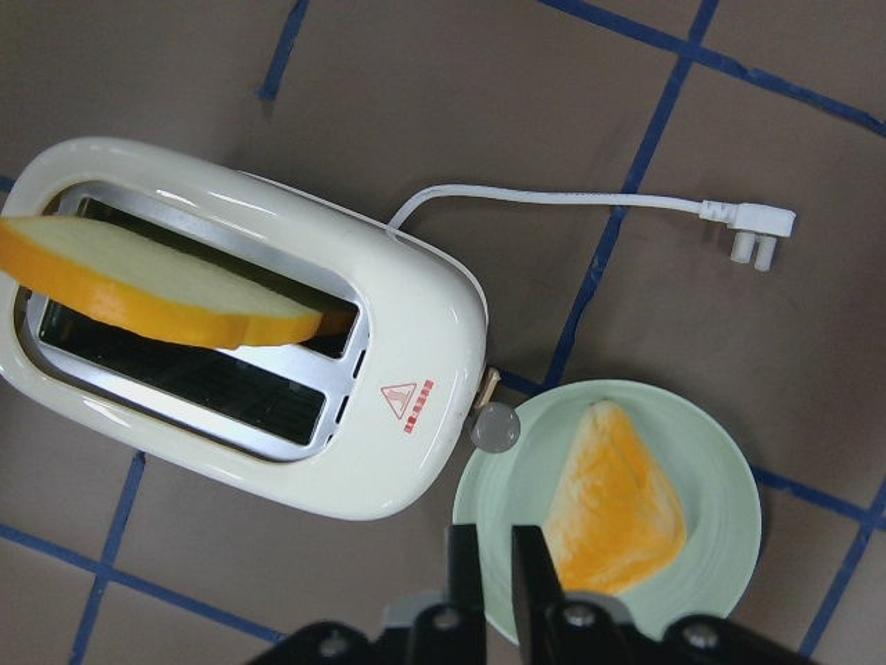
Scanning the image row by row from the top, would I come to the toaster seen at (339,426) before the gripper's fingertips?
Yes.
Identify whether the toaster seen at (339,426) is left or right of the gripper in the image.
Left.
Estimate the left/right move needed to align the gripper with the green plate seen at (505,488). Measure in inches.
Right: 1 in.
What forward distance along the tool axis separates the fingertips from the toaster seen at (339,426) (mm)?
About 120 mm.
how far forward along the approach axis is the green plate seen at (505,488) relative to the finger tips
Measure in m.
About 0.27 m.
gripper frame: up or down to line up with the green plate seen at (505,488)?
Down.
